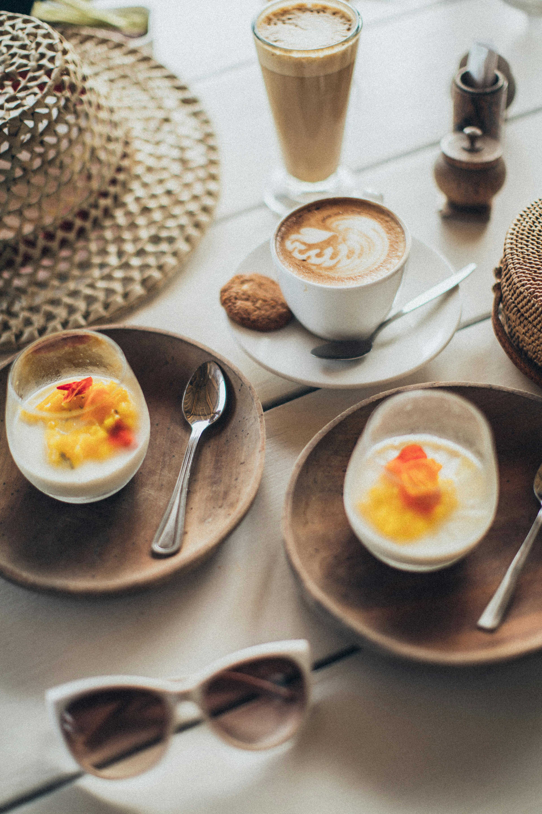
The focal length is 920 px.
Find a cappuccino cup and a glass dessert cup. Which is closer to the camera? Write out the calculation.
Cappuccino cup: pixel (340, 264), depth ≈ 64.1 cm
Glass dessert cup: pixel (456, 477), depth ≈ 51.6 cm
Comparison: 51.6 < 64.1
Closer: glass dessert cup
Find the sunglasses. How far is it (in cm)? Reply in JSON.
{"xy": [155, 708], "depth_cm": 46.8}
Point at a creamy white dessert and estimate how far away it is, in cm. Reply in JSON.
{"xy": [419, 501], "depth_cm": 49.8}
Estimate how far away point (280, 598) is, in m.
0.541
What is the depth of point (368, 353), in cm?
63.1
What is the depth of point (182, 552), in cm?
53.4
